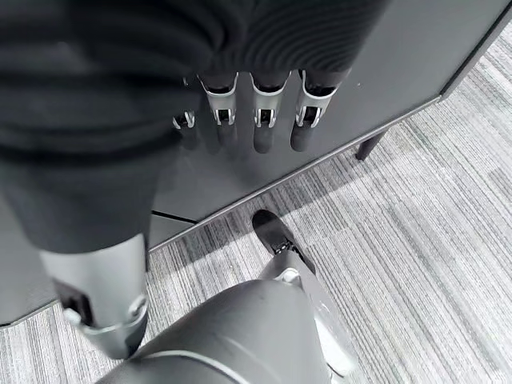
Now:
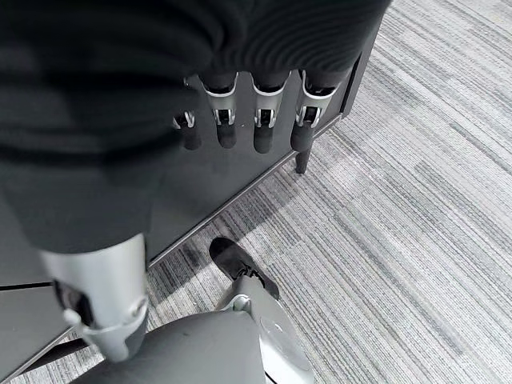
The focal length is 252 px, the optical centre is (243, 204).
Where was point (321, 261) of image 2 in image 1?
[365, 251]
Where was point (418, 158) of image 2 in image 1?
[495, 165]
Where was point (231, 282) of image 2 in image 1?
[270, 253]
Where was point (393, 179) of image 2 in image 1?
[462, 182]
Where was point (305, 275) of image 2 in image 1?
[345, 262]
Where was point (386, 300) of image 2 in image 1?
[427, 302]
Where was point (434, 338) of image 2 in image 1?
[470, 349]
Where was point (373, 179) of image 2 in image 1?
[439, 178]
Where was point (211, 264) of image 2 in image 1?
[252, 233]
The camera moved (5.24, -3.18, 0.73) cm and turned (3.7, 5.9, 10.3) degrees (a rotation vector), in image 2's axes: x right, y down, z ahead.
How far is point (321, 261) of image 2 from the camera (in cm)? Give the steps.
In image 1: (365, 251)
Lens distortion: small
Corrected for the turn = (365, 251) rotated by (-3.7, -5.9, -10.3) degrees = (343, 246)
Disparity in x = 343 - 321 = 22 px
Pixels from centre = 343 - 243 = 100 px
Depth = (focal length · move right - pixels from centre · move ahead) / disparity = (252 · 5.24 - 100 · 0.73) / 22 = (1320.48 - 73) / 22 = 1247.48 / 22 = 56.7 cm
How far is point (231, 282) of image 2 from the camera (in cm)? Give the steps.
In image 1: (270, 253)
Lens distortion: small
Corrected for the turn = (270, 253) rotated by (-3.7, -5.9, -10.3) degrees = (254, 266)
Disparity in x = 254 - 231 = 23 px
Pixels from centre = 254 - 243 = 11 px
Depth = (focal length · move right - pixels from centre · move ahead) / disparity = (252 · 5.24 - 11 · 0.73) / 23 = (1320.48 - 8.03) / 23 = 1312.45 / 23 = 57.1 cm
